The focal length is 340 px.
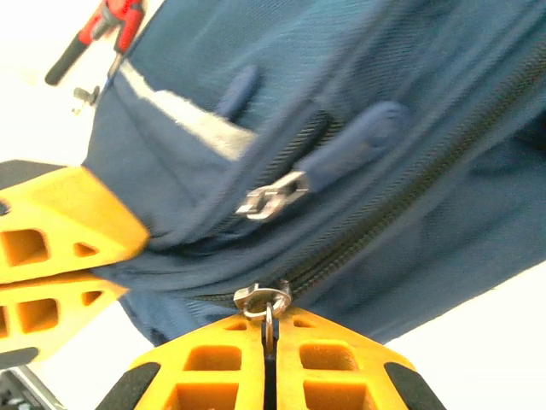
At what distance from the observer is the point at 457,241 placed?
0.13 metres

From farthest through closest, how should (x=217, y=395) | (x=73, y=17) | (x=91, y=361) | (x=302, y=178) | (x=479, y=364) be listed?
(x=73, y=17), (x=91, y=361), (x=479, y=364), (x=302, y=178), (x=217, y=395)

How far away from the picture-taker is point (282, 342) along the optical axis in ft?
0.23

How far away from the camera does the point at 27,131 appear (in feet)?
2.01

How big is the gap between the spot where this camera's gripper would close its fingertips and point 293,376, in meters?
0.03

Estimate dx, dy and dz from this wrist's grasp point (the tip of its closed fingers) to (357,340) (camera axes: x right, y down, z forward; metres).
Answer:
(0.018, -0.004, -0.022)

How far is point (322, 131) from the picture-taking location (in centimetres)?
9.8

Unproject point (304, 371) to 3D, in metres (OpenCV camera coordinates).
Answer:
(0.006, 0.031, 0.061)

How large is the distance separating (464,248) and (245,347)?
4.09 inches

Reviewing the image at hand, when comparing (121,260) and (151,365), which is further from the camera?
(121,260)

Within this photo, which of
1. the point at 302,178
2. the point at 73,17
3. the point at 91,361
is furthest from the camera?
the point at 73,17

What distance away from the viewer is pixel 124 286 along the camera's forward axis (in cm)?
10.6

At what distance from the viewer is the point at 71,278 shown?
0.339ft

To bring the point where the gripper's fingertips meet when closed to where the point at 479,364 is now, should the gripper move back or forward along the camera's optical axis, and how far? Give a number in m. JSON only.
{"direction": "forward", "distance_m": 0.093}

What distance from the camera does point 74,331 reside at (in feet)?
0.35

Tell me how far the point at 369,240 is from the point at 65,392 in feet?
1.56

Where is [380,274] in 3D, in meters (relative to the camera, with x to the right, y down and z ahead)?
(0.045, 0.029, 0.136)

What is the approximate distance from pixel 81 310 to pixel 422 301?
4.95 inches

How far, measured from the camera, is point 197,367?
70 mm

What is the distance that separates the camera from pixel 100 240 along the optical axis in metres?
0.10

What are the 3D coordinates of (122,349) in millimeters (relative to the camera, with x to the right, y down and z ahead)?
(-162, 160, 363)

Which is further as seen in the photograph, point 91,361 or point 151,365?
point 91,361

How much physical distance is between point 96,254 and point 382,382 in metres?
0.09

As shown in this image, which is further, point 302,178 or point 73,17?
point 73,17

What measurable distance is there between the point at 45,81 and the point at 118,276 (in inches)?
24.09

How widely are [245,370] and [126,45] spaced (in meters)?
0.49

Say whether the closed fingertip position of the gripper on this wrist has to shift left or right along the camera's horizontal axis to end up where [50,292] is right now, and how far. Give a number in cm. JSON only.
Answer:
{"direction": "left", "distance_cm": 6.8}
